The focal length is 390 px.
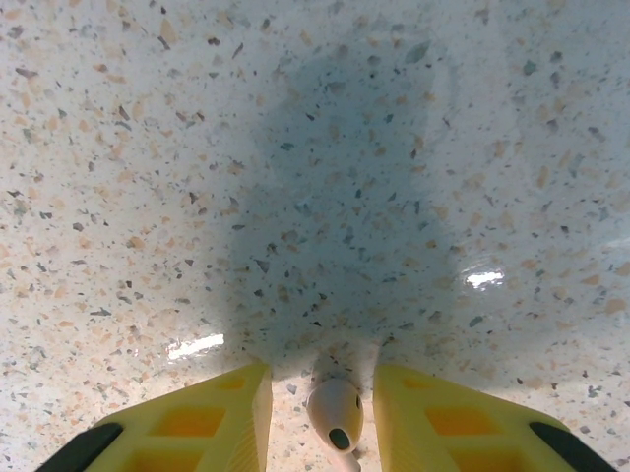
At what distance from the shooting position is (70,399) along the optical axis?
0.106 metres

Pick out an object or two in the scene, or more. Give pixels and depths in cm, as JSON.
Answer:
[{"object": "pale earbud", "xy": [334, 404], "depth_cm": 8.9}]

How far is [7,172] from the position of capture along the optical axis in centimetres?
8.6

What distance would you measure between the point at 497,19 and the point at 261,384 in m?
0.083

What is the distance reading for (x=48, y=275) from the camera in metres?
0.094

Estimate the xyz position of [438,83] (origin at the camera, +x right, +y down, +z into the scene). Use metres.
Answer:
(0.023, -0.030, 0.073)

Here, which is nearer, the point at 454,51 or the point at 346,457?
the point at 454,51

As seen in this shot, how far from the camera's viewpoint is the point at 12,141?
0.084 m

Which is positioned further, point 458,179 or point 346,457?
point 346,457

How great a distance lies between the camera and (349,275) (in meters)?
0.087

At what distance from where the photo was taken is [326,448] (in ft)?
0.332

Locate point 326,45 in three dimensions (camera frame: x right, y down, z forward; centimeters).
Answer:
(0.2, -3.7, 7.2)

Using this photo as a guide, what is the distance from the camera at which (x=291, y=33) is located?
7.2 centimetres

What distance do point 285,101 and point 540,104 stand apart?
0.160ft

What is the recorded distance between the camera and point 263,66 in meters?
0.074

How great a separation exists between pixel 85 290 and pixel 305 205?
5.9 centimetres
